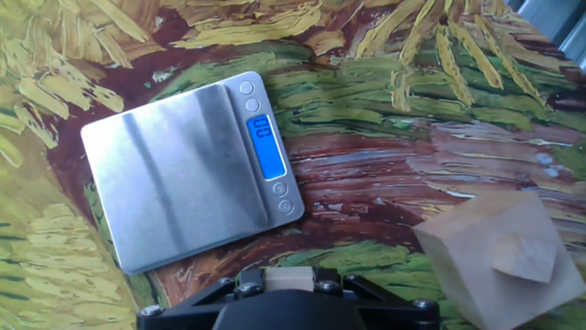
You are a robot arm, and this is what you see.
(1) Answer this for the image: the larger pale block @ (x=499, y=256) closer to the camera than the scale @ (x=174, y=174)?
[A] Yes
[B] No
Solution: A
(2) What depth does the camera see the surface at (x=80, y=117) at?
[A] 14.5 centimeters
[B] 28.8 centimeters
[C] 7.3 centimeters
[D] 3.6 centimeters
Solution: B
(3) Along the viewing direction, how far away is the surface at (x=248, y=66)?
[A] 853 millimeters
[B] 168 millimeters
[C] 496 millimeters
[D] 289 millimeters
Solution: D
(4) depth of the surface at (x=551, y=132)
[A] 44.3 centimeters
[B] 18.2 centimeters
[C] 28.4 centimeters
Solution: C
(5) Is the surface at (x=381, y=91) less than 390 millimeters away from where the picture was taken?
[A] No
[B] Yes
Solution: B
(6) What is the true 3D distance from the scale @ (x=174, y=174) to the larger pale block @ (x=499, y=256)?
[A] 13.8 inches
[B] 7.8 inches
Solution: B
